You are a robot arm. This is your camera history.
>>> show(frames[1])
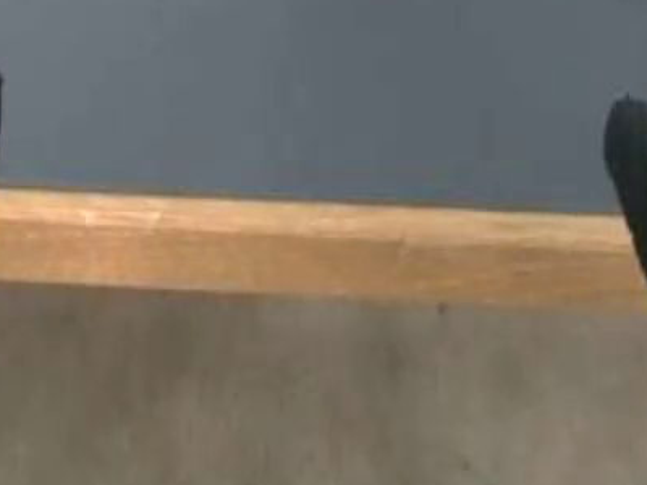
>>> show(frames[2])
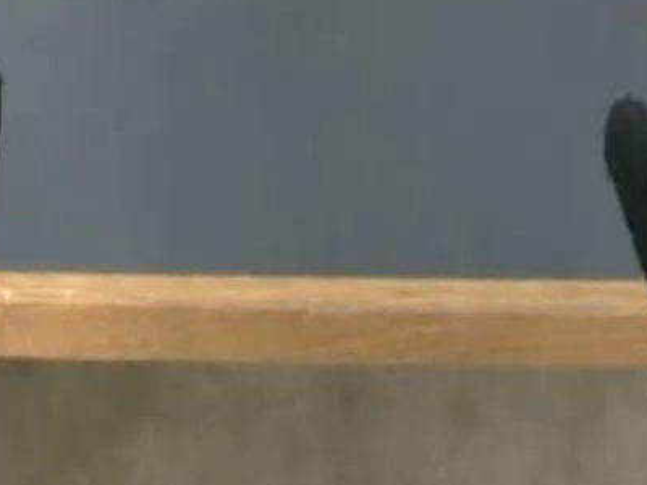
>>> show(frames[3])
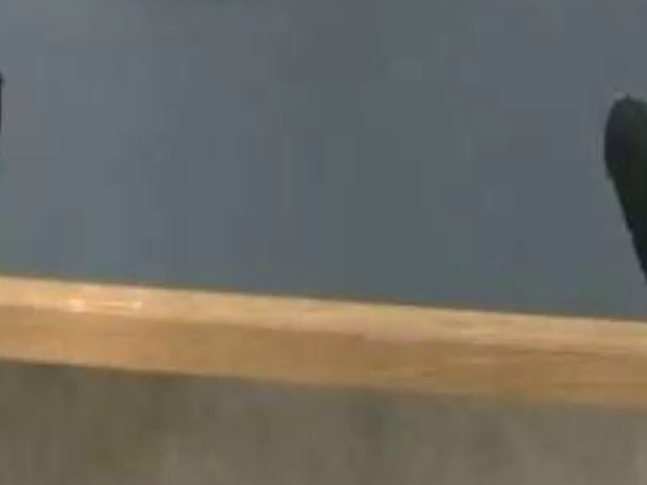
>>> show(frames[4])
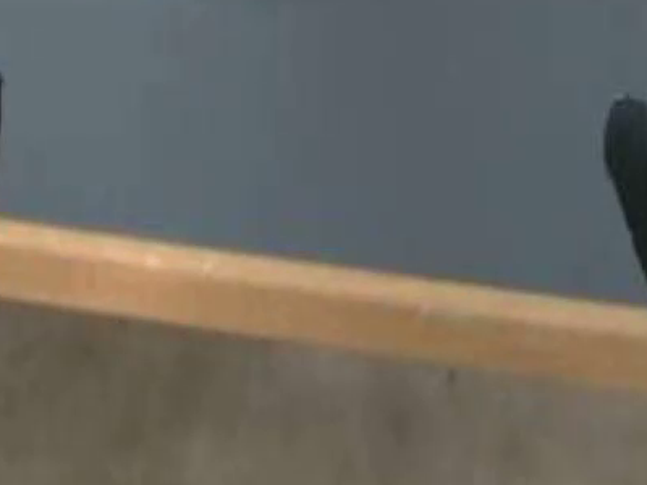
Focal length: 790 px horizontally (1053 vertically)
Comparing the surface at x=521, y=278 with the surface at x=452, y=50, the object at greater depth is the surface at x=452, y=50.
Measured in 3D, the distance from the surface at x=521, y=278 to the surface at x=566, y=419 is 39.4 inches.
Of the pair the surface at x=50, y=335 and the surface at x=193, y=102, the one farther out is the surface at x=50, y=335.
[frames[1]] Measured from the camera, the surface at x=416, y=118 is 10.2 inches away.
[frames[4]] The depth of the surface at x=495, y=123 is 13.2 inches.
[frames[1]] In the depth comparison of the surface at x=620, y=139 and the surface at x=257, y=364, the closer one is the surface at x=620, y=139.
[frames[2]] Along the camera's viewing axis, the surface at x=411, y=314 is 10.1 inches out.
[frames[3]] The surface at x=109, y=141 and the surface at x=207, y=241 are 2.0 inches apart.
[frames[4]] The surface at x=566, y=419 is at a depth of 48.5 inches.
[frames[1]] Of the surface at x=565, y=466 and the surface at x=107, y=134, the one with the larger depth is the surface at x=565, y=466.
